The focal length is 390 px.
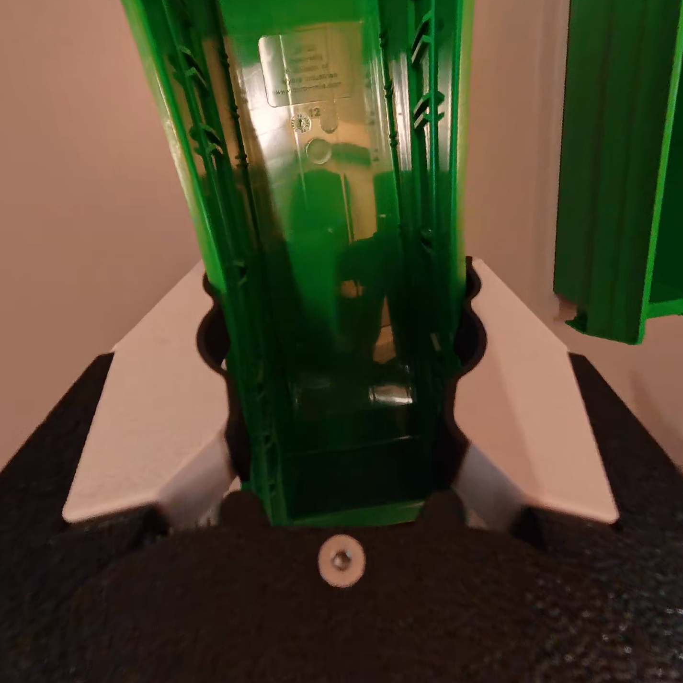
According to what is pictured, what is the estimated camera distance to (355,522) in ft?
0.609

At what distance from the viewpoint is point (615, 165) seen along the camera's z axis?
23.3 centimetres

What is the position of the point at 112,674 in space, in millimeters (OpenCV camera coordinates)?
(-24, 35, 46)

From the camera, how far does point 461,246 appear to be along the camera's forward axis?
11.8 cm

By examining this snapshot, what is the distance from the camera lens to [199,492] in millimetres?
70

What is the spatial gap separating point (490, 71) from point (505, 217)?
0.108 m

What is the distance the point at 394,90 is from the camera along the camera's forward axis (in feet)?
0.514

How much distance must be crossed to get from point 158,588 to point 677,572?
0.224 ft

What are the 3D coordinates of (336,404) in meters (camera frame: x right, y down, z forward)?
(-0.002, 0.032, 0.216)

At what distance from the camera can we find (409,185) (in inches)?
6.21

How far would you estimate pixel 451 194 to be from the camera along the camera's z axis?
0.369ft

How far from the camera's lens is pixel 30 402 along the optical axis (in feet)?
1.056

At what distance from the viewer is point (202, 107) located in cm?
12.5

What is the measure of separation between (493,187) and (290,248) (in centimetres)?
19.5

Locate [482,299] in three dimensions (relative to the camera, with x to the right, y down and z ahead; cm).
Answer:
(3.9, -1.3, 10.7)
